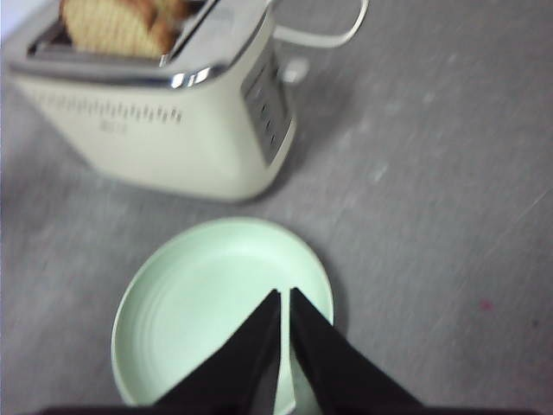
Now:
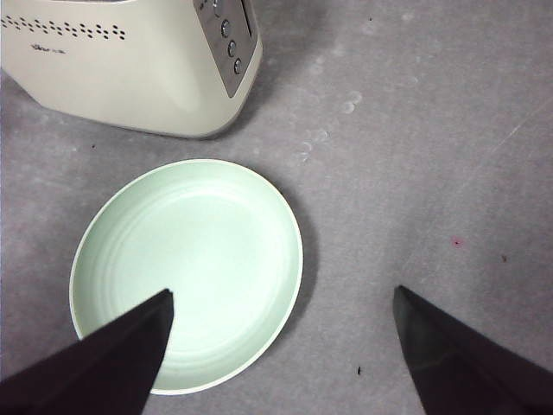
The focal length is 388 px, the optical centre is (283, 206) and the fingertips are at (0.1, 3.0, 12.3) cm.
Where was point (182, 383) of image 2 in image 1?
out of view
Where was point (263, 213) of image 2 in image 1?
[295, 271]
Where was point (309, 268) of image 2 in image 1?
[339, 326]
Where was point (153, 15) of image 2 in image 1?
[206, 103]
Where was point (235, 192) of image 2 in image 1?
[268, 251]
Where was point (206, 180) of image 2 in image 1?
[242, 240]
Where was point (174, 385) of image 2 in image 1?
out of view
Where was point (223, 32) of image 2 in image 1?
[262, 115]
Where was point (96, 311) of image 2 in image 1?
[135, 358]
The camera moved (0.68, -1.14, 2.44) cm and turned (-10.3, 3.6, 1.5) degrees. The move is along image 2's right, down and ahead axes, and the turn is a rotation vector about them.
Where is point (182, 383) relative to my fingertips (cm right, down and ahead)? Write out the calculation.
Same point in image 1: out of view, so can't triangulate
Depth ≈ 29.3 cm
Right of the camera = (x − centre x) × depth ÷ focal length = (182 − 283) × 29.3 ÷ 388 = -7.6 cm
Down from the camera = (y − centre y) × depth ÷ focal length = (383 − 206) × 29.3 ÷ 388 = 13.4 cm
Offset = (right, down, depth) − fingertips = (-7.6, 13.4, 29.3) − (0.1, 3.0, 12.3) = (-7.7, 10.4, 17.0) cm
Between the fingers? no
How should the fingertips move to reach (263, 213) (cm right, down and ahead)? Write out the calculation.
Same point in image 1: (295, 271)
Lens distortion: small
With the camera's turn undone = (295, 271) rotated by (10.3, -3.6, -1.5) degrees = (271, 201)
Shift in y = 201 − 213 = -12 px
Pixels from centre = 201 − 206 = -5 px
Depth = (focal length × move down − pixels from centre × move ahead) ÷ shift = (388 × (-1.14) − (-5) × 2.44) ÷ (-12) = (-442.32 − (-12.2)) ÷ (-12) = -430.12 ÷ (-12) = 35.8 cm
Right of the camera = (x − centre x) × depth ÷ focal length = (263 − 283) × 35.8 ÷ 388 = -1.8 cm
Down from the camera = (y − centre y) × depth ÷ focal length = (213 − 206) × 35.8 ÷ 388 = 0.6 cm
Offset = (right, down, depth) − fingertips = (-1.8, 0.6, 35.8) − (0.1, 3.0, 12.3) = (-1.9, -2.4, 23.5) cm
Between the fingers? no
